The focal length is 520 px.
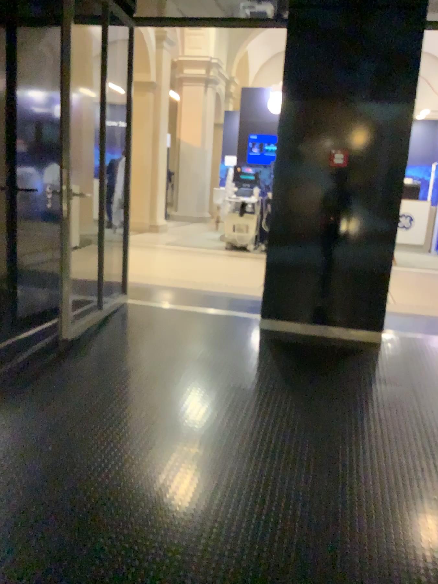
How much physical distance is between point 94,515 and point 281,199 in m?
2.92

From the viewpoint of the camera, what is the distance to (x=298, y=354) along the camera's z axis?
3.98 meters

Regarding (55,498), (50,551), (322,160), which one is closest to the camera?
(50,551)

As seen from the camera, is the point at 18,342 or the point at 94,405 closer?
the point at 94,405

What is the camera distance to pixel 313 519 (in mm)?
2168

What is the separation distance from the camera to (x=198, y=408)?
9.95 feet

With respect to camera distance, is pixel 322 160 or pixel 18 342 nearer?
pixel 18 342

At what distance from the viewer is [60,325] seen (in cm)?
384

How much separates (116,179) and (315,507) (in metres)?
3.51

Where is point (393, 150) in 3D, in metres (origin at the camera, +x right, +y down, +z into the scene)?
(1.35, -1.10, 4.05)

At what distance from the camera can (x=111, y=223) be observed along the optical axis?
15.8ft

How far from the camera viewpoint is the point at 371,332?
14.3 feet

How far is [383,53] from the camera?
3.84m

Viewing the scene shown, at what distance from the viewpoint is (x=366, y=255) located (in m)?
4.22

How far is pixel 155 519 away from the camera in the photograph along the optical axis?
2.12 metres

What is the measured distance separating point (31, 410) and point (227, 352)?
4.92 ft

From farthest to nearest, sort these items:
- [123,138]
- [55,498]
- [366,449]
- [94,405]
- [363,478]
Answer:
[123,138], [94,405], [366,449], [363,478], [55,498]

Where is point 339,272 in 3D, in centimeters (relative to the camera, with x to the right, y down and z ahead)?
(100, -17, 434)

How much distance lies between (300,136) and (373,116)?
0.57 metres

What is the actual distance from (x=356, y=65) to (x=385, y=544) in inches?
131

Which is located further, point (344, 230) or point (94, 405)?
point (344, 230)

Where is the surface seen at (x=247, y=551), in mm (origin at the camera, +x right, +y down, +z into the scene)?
(108, 985, 1983)

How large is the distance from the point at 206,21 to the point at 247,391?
320cm
